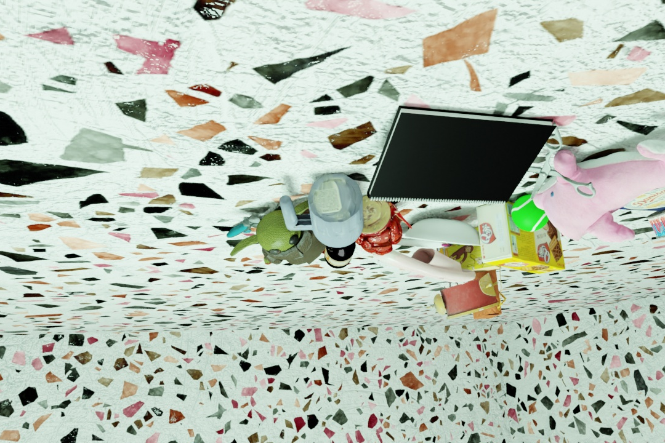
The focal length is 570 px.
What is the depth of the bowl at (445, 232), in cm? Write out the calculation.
Edge pixels: (403, 235), (478, 234)
Actual size ≈ 14.3 cm
Size in the image = √((478 − 403)² + (235 − 234)²) = 75 px
Distance from the camera = focal length × actual size ÷ size in the image = 570 × 14.3 ÷ 75 = 108.7 cm
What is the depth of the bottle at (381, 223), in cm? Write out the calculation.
Edge pixels: (389, 202), (376, 254)
Actual size ≈ 9.2 cm
Size in the image = √((389 − 376)² + (254 − 202)²) = 54 px
Distance from the camera = focal length × actual size ÷ size in the image = 570 × 9.2 ÷ 54 = 97.1 cm
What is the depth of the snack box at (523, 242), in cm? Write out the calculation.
Edge pixels: (479, 236), (560, 236)
Actual size ≈ 15.7 cm
Size in the image = 560 − 479 = 81 px
Distance from the camera = focal length × actual size ÷ size in the image = 570 × 15.7 ÷ 81 = 110.5 cm
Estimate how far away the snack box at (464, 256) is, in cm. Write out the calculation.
Edge pixels: (438, 250), (498, 267)
Actual size ≈ 13.5 cm
Size in the image = √((498 − 438)² + (267 − 250)²) = 62 px
Distance from the camera = focal length × actual size ÷ size in the image = 570 × 13.5 ÷ 62 = 124.1 cm
